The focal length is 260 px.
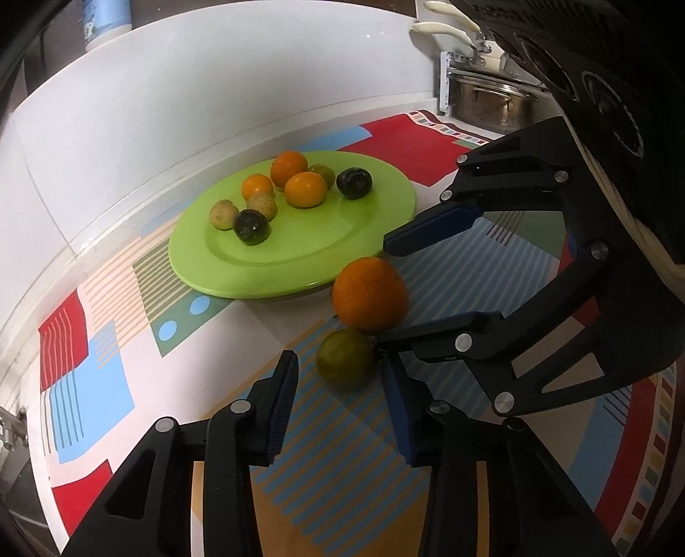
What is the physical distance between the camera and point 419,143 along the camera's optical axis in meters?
0.336

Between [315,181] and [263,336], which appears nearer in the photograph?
[263,336]

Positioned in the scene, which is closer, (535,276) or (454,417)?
(454,417)

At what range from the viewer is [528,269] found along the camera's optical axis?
0.163 meters

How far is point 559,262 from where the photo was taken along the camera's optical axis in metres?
0.164

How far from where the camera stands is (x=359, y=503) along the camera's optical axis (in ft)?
0.285

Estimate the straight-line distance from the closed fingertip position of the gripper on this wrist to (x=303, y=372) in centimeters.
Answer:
2.0

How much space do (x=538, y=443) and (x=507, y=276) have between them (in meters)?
0.137

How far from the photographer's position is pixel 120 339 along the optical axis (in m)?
0.155

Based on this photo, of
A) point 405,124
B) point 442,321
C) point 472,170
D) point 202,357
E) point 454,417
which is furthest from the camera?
point 405,124

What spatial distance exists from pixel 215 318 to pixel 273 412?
106mm

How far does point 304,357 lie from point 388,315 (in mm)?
52

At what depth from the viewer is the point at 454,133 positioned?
0.384 metres

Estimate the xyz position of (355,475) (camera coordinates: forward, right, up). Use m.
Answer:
(0.096, 0.007, -0.082)

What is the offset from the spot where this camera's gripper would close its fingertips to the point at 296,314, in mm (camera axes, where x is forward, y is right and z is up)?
(28, -26, 21)

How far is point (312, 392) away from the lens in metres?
0.125

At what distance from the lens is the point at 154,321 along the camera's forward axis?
165mm

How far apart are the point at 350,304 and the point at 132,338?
17.2 centimetres

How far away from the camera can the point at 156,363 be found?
14.1cm

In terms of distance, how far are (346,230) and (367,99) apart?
0.330 metres

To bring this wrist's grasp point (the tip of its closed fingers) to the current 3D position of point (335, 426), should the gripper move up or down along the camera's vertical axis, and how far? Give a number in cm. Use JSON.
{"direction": "down", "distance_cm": 2.9}

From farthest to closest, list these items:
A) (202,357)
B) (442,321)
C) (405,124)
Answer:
(405,124)
(202,357)
(442,321)

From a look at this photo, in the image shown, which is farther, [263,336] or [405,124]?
[405,124]

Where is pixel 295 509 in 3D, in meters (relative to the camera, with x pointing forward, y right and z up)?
(0.086, -0.020, -0.098)

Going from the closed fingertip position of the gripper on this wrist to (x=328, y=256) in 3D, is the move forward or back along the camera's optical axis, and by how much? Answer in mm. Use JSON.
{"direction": "forward", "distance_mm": 37}

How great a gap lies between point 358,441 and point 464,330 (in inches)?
2.70

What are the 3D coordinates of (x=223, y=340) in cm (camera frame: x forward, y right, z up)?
(15.0, -7.2, -3.1)
